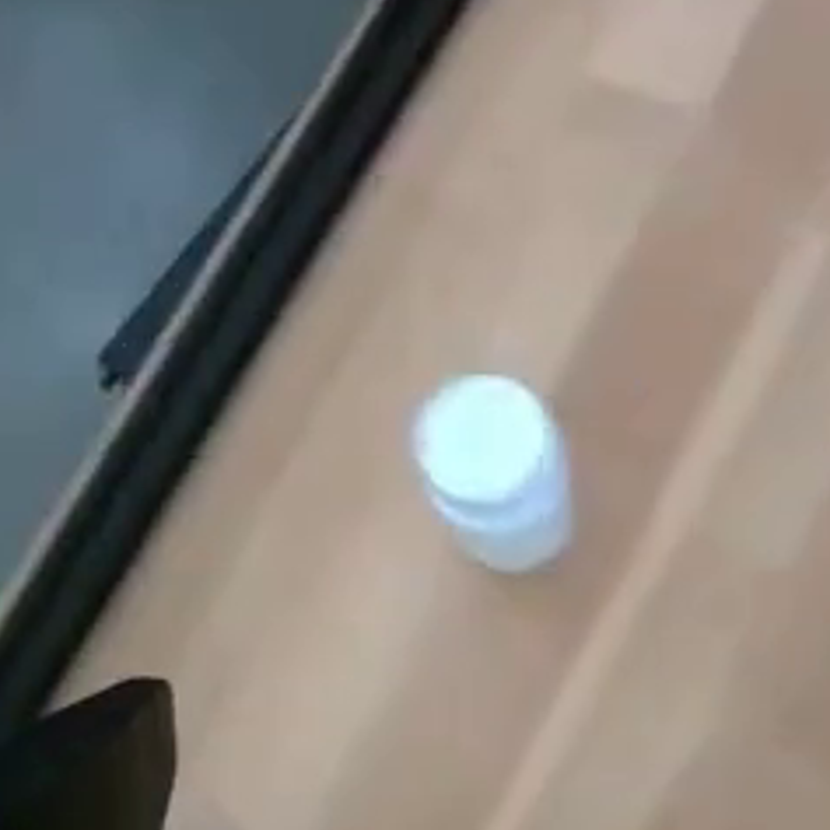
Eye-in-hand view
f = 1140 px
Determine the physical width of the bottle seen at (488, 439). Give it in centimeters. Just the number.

3.7

